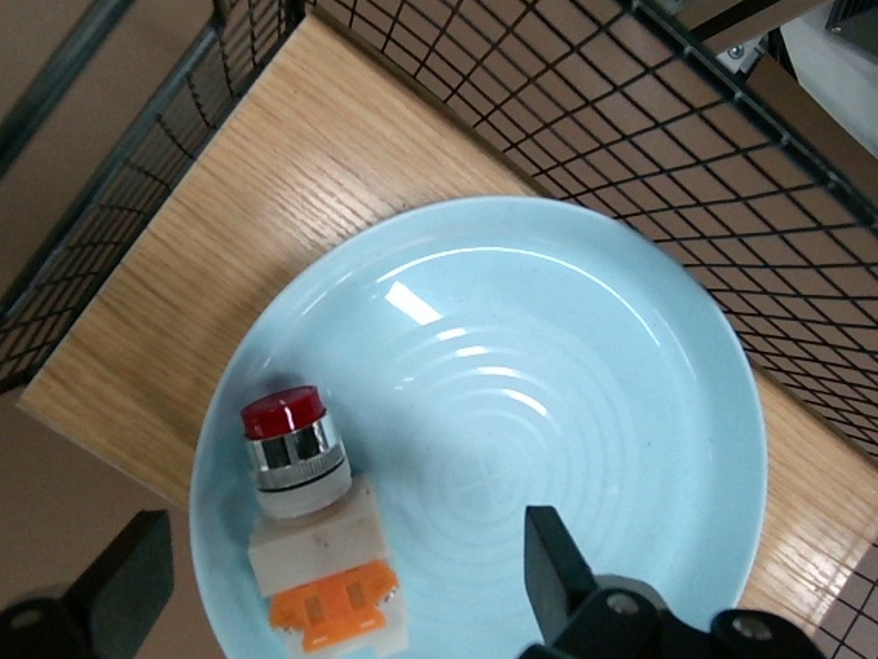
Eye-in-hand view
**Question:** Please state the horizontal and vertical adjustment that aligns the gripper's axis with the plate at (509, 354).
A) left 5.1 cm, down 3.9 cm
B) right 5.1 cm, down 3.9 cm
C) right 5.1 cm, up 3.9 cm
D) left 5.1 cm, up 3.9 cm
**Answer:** C) right 5.1 cm, up 3.9 cm

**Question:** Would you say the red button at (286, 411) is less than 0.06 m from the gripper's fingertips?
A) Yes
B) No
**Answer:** A) Yes

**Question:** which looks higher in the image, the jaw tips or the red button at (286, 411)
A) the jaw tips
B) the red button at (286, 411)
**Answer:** B) the red button at (286, 411)

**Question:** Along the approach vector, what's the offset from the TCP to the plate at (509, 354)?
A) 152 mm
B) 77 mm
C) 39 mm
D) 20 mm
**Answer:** C) 39 mm

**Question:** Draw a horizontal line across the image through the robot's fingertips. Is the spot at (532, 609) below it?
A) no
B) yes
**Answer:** B) yes

